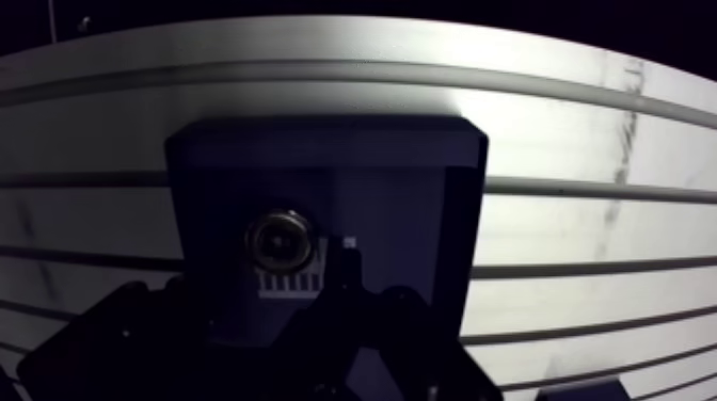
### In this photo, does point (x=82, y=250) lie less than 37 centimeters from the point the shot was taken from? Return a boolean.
True

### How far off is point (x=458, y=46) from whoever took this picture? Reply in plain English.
16 centimeters.

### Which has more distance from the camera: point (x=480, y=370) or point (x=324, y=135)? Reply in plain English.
Point (x=324, y=135) is deeper.

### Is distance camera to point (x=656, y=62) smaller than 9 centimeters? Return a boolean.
False

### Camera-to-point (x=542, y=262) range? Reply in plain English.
The camera is 21 centimeters from point (x=542, y=262).

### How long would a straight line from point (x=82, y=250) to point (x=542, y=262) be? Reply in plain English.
About 26 centimeters apart.

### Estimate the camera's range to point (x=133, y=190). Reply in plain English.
The depth is 19 centimeters.

